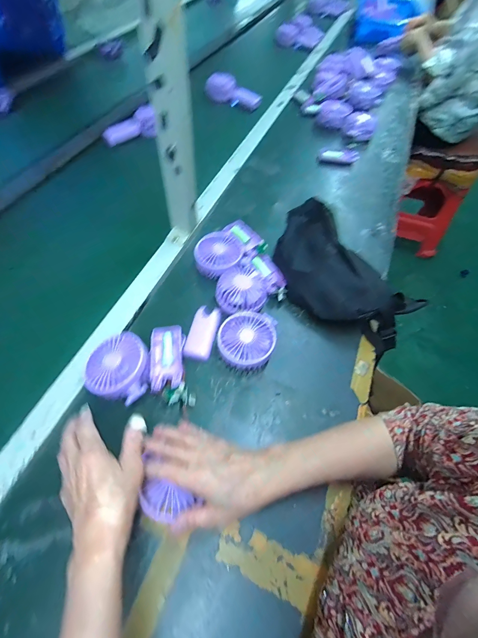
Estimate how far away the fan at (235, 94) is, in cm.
97.5
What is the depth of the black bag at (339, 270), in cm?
52.3
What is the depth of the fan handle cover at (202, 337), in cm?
48.9
